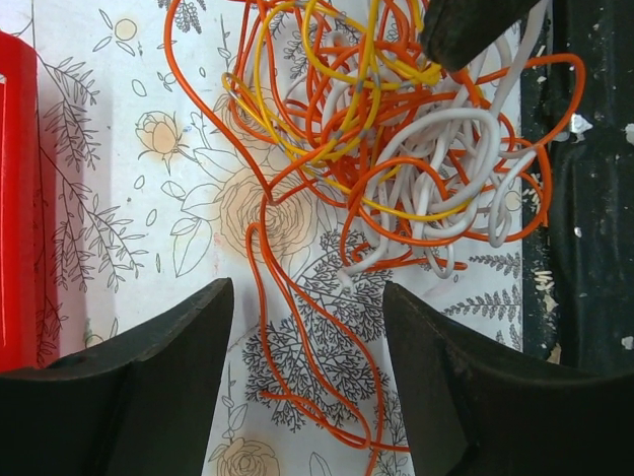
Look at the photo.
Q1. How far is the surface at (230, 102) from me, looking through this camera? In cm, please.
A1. 16.3

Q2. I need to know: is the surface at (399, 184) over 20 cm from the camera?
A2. no

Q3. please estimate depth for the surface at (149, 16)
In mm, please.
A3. 166

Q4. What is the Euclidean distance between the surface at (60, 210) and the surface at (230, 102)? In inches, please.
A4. 3.3

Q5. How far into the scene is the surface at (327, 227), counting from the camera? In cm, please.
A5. 16.5

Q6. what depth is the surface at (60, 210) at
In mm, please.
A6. 162

